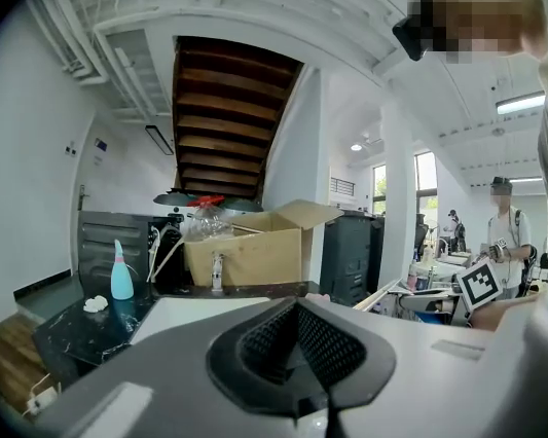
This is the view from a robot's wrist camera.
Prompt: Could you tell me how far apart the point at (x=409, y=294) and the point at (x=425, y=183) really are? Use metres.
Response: 7.05 metres

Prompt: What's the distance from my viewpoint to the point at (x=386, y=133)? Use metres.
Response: 1.28 metres

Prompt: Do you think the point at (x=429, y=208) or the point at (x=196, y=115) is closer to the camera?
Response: the point at (x=196, y=115)

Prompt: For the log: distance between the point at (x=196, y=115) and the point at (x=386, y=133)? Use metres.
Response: 2.13 metres

